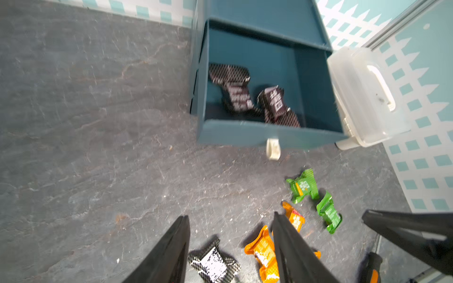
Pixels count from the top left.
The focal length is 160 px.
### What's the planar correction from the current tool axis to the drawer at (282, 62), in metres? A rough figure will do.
0.10 to the right, 0.07 up

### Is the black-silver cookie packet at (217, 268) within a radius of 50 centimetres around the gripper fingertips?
yes

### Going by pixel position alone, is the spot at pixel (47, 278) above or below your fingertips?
below

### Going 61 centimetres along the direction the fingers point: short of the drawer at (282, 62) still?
no

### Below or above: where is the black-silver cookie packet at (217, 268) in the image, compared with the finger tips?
below

